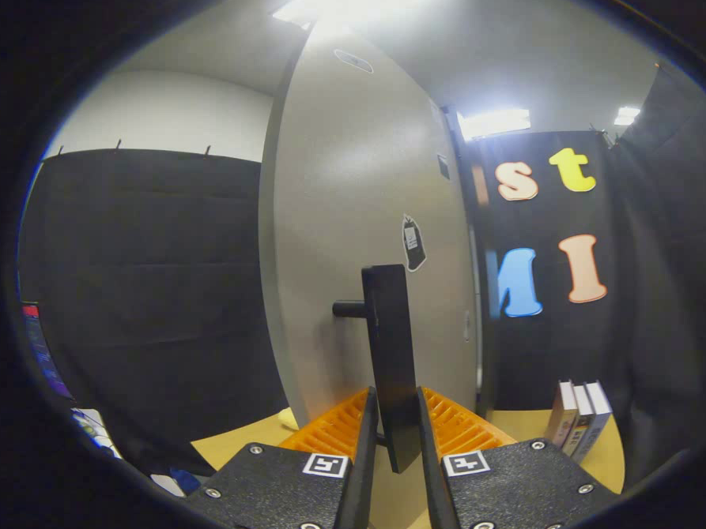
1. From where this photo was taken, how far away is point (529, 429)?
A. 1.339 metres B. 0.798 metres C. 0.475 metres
C.
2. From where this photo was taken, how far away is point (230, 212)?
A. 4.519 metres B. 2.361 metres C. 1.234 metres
C.
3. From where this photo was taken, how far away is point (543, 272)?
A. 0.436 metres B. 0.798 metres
B.
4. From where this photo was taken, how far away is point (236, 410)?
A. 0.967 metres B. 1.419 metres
A.
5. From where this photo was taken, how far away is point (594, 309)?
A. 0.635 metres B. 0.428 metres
A.
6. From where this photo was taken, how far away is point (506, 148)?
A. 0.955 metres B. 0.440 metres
A.
